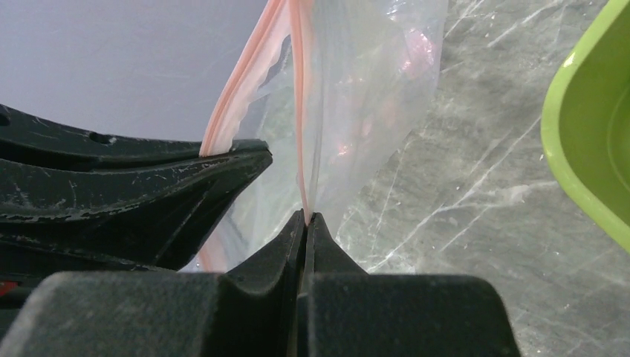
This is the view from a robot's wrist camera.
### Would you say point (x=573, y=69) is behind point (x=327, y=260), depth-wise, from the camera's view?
Yes

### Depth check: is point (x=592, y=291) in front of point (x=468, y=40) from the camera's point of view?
Yes

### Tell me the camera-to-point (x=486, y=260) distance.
0.257 metres

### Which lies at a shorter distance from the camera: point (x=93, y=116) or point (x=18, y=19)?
Point (x=18, y=19)

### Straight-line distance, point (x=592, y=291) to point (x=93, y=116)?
0.581 metres

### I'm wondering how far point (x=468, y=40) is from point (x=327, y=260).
0.287 metres

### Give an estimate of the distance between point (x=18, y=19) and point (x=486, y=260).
0.559 metres

